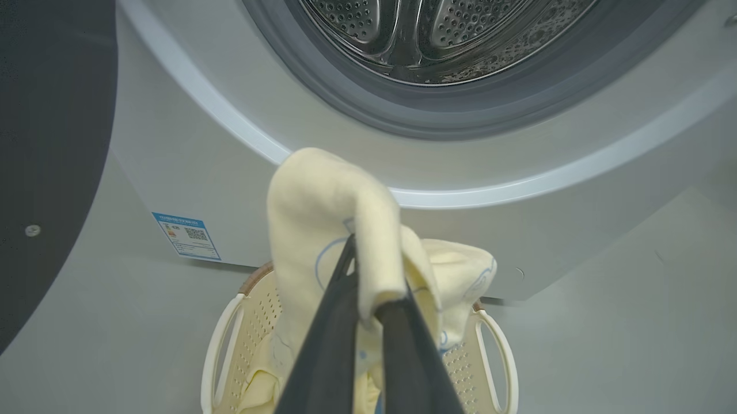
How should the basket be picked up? By its side handles
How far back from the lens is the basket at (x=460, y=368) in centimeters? Approximately 33.4 cm.
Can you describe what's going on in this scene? A dark two-fingered gripper is holding a pale yellow cloth with blue markings in front of a front-loading washing machine. The machine is open, showing its metal drum, and a cream-coloured basket with handles sits below the cloth.
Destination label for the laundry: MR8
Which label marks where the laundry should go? MR8
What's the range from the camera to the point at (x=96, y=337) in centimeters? Approximately 36.0 cm.
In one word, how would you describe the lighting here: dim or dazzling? Dim
